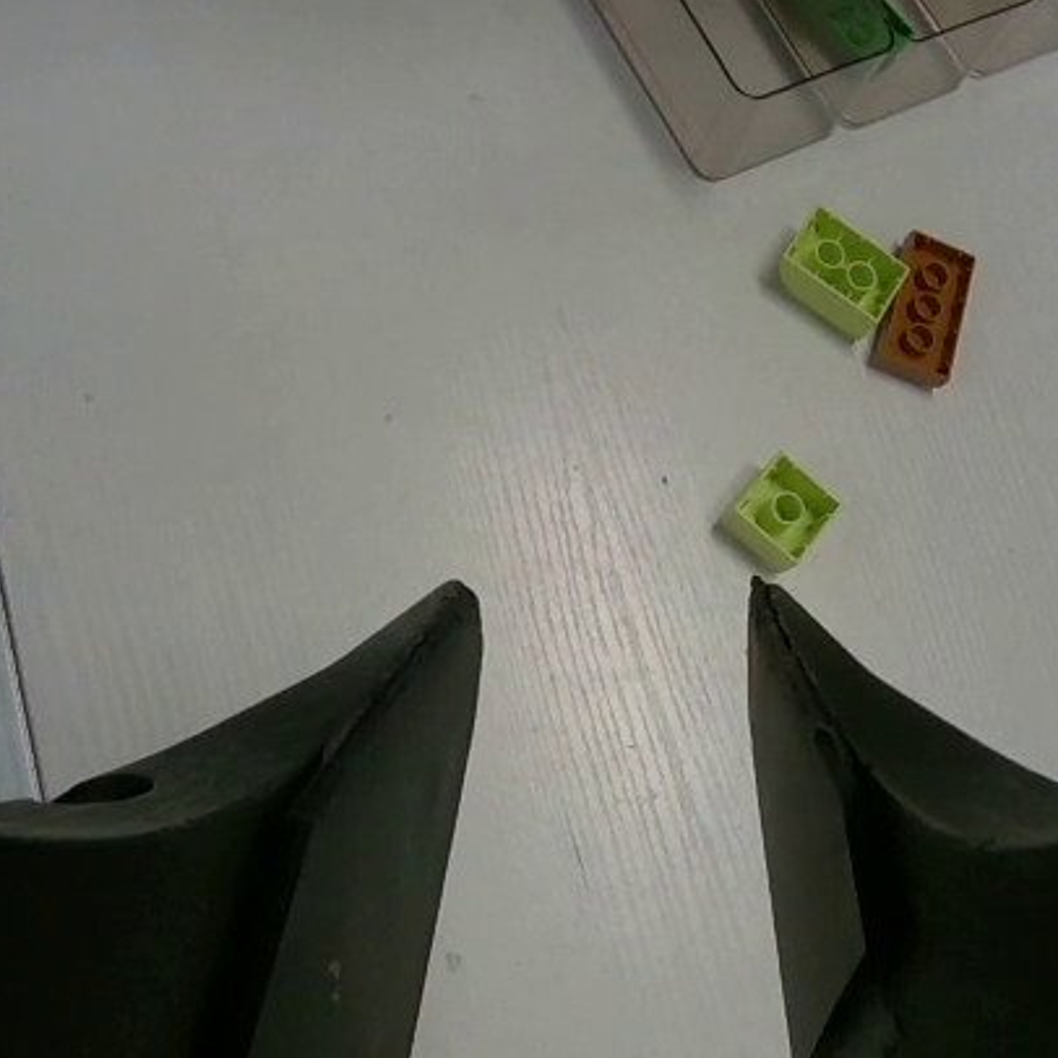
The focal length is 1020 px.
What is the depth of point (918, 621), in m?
0.41
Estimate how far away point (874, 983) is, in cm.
7.2
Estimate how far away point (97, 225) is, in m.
0.37
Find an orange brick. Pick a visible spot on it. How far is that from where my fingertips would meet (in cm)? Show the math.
Where the fingertips would meet: at (611, 608), depth ~ 14.9 cm
Orange brick: at (918, 342), depth ~ 43.6 cm
Forward = object depth - fingertip depth = 43.6 - 14.9 = 28.7 cm
Right of the fingertips ~ 11.9 cm
Down from the fingertips ~ -8.2 cm
Straight-line distance = sqrt(forward**2 + right**2 + down**2) = sqrt(28.7**2 + 11.9**2 + (-8.2)**2) = 32.1 cm
